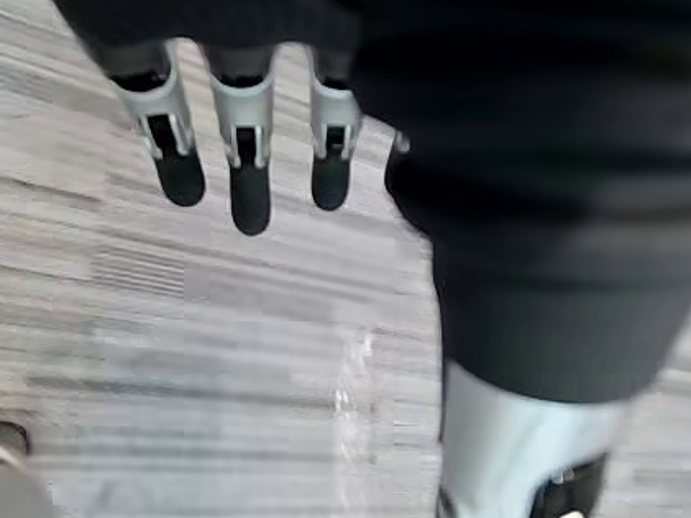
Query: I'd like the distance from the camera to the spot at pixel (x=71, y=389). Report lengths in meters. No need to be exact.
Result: 0.47
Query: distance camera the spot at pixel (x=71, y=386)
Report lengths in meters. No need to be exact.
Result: 0.48
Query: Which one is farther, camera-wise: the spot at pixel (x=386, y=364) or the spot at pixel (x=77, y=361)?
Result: spot at pixel (x=386, y=364)
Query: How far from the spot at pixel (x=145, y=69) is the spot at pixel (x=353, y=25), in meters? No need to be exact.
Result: 0.08
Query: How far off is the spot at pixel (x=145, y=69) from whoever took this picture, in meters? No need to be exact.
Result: 0.13
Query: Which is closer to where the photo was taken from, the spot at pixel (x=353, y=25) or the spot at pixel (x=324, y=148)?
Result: spot at pixel (x=353, y=25)
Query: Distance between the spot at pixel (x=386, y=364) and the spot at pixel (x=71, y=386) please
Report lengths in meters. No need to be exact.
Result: 0.39
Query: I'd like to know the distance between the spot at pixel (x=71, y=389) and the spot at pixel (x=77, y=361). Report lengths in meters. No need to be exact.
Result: 0.03
